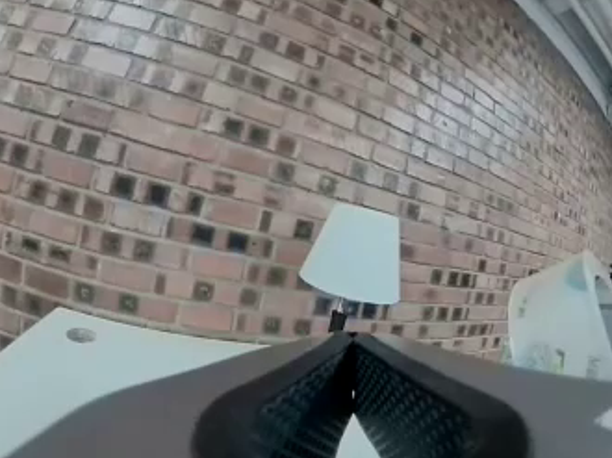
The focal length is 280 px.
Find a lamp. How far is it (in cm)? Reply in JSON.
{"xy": [351, 260], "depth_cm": 49.3}
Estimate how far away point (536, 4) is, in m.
1.276
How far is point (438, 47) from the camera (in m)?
0.867
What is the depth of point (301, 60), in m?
0.653
